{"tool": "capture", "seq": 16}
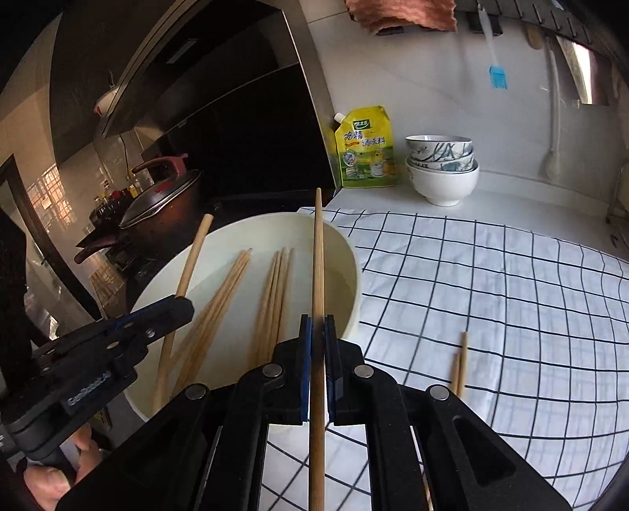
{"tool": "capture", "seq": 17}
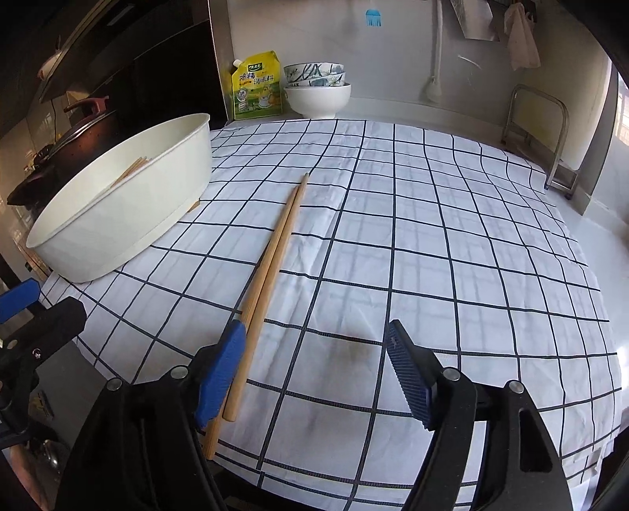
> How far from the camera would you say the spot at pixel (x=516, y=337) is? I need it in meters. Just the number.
0.117
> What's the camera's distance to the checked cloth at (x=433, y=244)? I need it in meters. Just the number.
0.178
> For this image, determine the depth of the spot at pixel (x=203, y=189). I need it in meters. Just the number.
0.234
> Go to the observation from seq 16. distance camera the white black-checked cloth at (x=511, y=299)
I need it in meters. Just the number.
0.211
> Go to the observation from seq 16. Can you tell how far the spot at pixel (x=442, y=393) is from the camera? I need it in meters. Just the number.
0.063
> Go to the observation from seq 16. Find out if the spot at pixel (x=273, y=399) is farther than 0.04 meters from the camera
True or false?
true
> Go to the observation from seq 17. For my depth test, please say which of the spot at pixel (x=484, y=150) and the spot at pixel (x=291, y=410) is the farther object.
spot at pixel (x=484, y=150)
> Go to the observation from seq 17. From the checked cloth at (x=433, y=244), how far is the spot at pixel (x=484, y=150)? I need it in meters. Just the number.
0.246
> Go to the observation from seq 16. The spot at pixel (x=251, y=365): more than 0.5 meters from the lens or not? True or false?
false
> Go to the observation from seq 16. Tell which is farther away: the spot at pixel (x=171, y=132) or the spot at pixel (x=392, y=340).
spot at pixel (x=171, y=132)
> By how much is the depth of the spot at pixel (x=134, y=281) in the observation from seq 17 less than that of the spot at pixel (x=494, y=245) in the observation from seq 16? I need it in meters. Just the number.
0.096
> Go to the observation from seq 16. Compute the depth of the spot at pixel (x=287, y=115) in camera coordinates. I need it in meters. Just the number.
0.419
